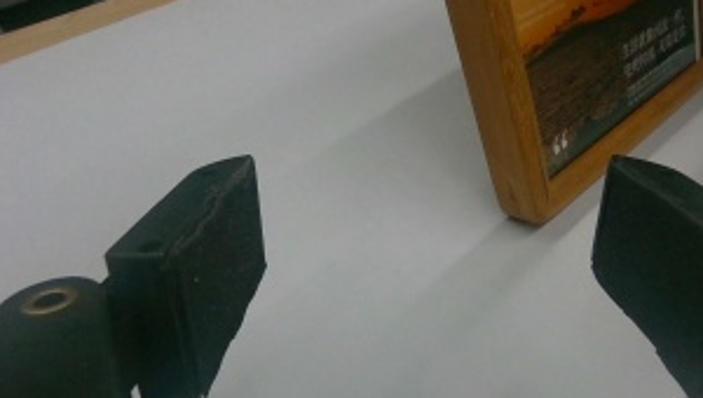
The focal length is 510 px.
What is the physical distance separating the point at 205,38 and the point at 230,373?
0.842 feet

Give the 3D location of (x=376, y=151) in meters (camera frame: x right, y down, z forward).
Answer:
(0.013, -0.024, 0.258)

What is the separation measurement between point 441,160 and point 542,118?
0.208 ft

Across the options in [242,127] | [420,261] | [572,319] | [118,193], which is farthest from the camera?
[242,127]

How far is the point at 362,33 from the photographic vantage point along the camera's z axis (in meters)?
0.348

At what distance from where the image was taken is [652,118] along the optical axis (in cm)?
23.5

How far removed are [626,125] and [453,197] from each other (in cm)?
8.7

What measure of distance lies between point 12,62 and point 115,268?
0.348 metres

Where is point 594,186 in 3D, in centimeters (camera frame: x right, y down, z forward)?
(11.3, -0.6, 22.6)

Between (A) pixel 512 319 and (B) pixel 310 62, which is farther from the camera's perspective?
(B) pixel 310 62

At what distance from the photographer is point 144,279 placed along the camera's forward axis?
3.01 inches

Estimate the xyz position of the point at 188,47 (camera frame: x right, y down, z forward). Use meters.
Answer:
(-0.107, -0.100, 0.352)

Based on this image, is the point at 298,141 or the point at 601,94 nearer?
the point at 601,94

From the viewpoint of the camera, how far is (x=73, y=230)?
0.234 m

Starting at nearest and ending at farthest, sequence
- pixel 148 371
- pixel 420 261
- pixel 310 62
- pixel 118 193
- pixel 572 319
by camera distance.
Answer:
pixel 148 371, pixel 572 319, pixel 420 261, pixel 118 193, pixel 310 62

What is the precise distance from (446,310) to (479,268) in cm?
2.5

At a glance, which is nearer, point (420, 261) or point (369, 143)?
point (420, 261)

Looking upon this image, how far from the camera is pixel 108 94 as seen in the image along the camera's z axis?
1.037ft

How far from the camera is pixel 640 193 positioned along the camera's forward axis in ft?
0.279

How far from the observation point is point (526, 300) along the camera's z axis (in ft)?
0.608

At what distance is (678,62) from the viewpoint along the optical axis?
0.239 m

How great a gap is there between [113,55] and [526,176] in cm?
28.7

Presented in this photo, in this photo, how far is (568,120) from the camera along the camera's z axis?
0.202 meters
